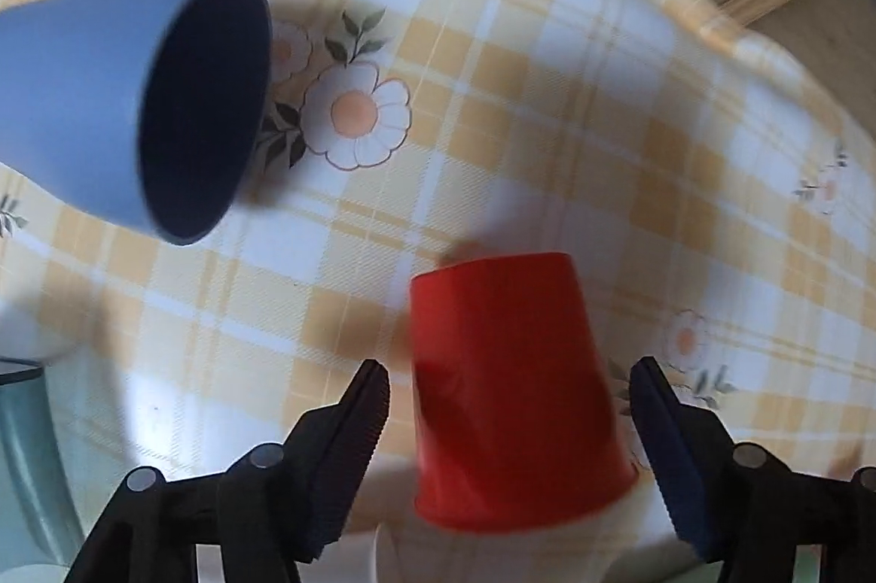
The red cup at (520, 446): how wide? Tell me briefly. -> For the red cup at (520, 446), the width is 4.9 centimeters.
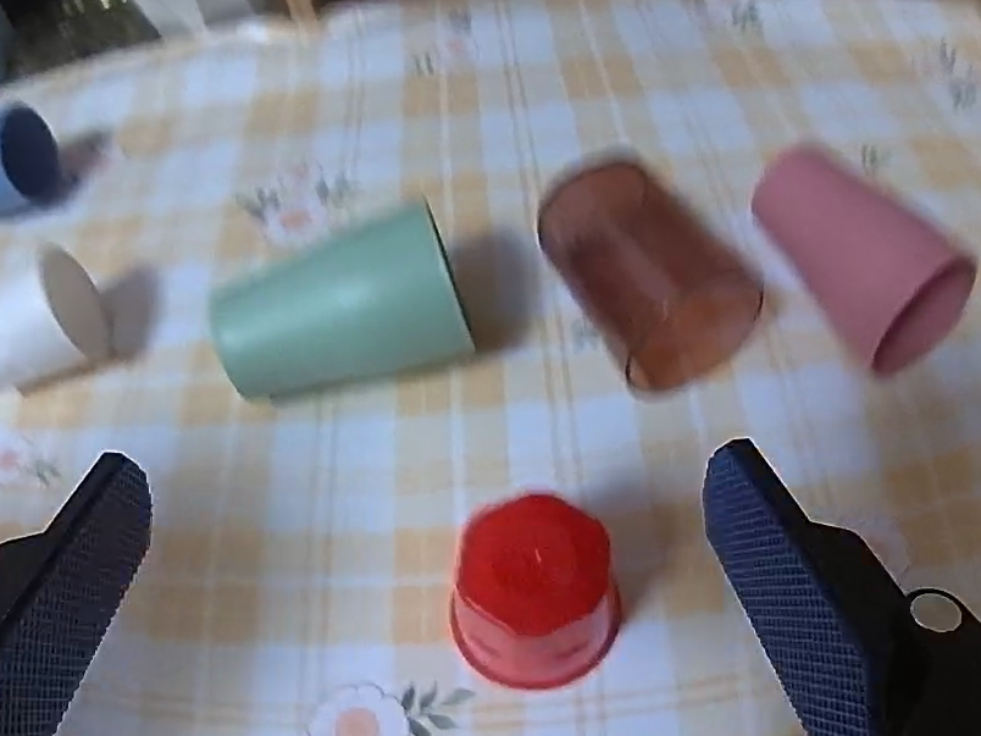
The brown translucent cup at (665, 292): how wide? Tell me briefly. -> For the brown translucent cup at (665, 292), the width is 6.3 centimeters.
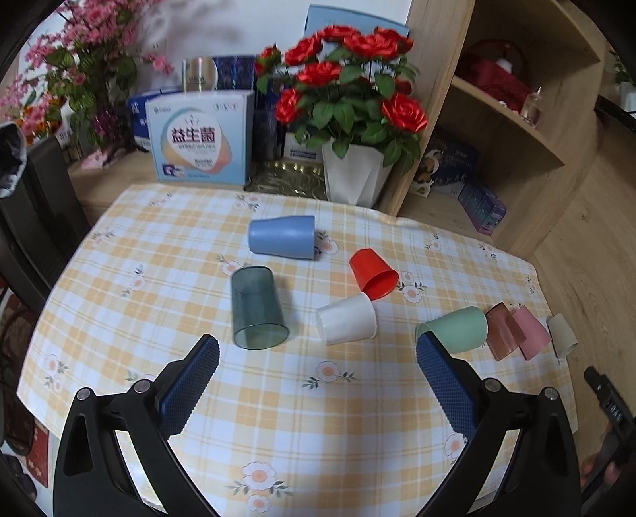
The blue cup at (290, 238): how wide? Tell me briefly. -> For the blue cup at (290, 238), the width is 6.3 centimeters.
